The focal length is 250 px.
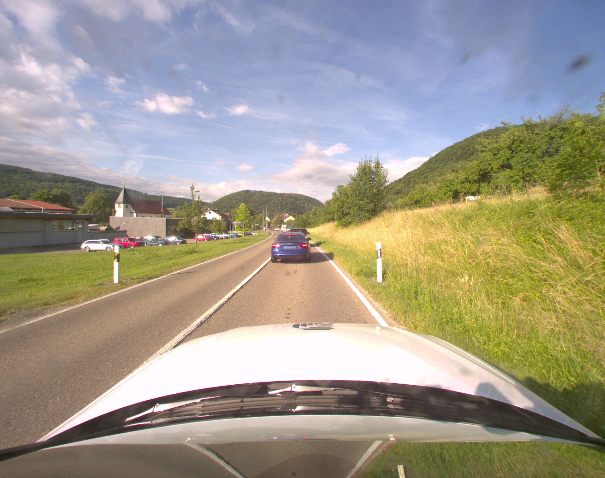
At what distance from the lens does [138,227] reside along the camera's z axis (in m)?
62.4

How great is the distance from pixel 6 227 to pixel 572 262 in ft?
174

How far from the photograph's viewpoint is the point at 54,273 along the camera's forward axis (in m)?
13.1

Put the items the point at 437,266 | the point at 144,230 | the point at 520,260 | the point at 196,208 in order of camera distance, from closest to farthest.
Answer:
the point at 520,260, the point at 437,266, the point at 196,208, the point at 144,230

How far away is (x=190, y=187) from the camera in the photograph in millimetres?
28359

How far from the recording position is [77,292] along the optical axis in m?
6.46

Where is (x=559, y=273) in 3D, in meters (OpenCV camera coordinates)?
(4.44, 0.58, 4.21)

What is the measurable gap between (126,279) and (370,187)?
23.9m

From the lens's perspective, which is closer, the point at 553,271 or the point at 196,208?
the point at 553,271

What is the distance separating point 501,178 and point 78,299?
2606 cm

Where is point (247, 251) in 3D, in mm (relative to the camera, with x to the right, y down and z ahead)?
(-3818, 826, 17803)

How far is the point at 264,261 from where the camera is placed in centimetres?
1184

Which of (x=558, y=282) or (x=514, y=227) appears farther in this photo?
(x=514, y=227)

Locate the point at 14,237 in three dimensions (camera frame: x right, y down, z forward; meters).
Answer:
(-38.84, -0.28, 34.96)

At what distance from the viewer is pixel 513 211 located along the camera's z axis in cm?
789

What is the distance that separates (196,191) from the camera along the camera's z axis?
29014 mm

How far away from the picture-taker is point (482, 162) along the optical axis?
891 inches

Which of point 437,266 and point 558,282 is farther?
point 437,266

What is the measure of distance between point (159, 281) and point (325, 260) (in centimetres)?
673

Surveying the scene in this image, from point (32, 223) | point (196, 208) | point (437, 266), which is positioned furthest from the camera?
point (32, 223)

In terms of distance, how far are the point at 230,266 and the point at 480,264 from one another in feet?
28.3

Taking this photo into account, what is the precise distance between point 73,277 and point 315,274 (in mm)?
11078

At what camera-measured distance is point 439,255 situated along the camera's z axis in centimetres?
813
